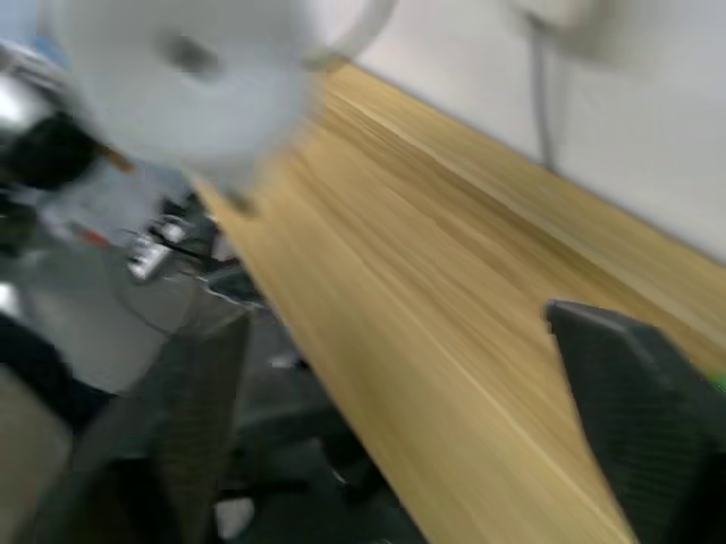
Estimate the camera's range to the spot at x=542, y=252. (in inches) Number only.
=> 15.2
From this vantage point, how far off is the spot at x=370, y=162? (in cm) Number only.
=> 52.6
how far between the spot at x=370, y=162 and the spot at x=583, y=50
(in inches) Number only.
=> 10.4
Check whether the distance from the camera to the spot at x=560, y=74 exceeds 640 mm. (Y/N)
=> N
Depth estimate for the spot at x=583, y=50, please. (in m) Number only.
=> 0.307
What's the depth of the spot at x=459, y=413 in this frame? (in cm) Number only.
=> 34.0
